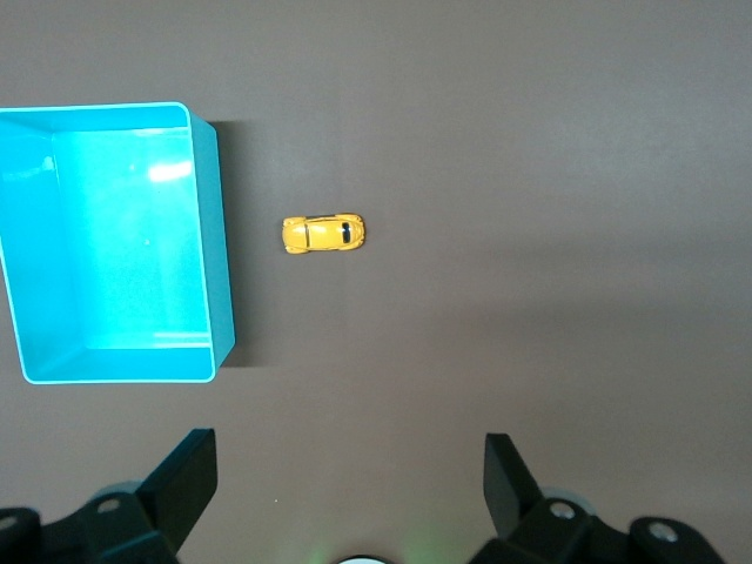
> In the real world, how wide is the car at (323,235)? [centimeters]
4.3 centimeters
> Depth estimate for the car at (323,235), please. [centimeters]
57.6 centimeters
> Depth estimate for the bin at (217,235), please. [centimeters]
58.1 centimeters
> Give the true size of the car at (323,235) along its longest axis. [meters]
0.106 meters
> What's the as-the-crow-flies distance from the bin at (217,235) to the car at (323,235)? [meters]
0.136 meters
